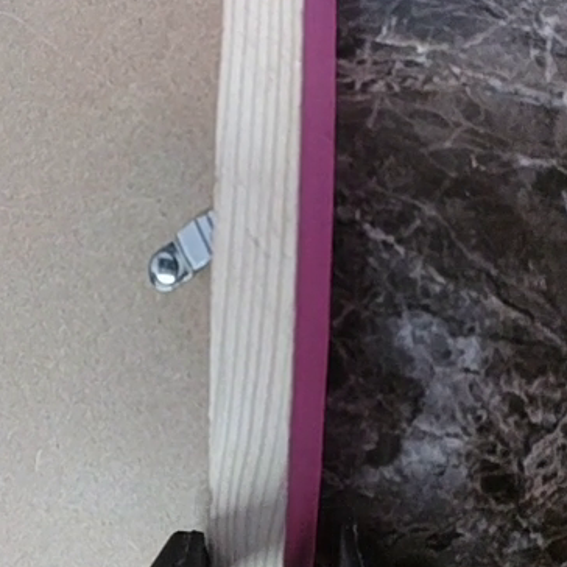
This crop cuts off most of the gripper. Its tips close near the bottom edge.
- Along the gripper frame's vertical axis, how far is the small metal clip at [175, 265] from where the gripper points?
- Up by 46 mm.
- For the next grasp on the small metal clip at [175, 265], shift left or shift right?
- Left.
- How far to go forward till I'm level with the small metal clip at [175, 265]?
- 32 mm.
